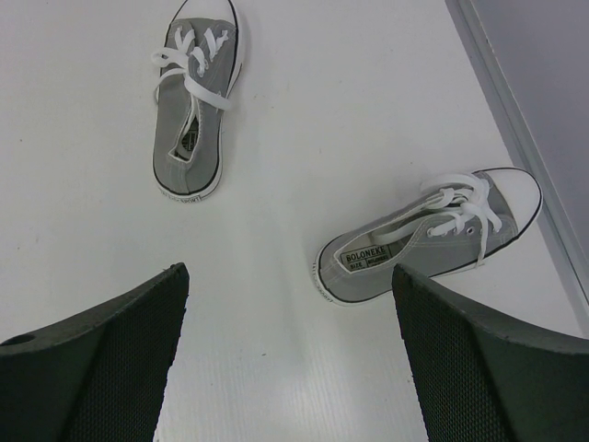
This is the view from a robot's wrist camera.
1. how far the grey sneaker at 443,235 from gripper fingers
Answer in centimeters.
20.8cm
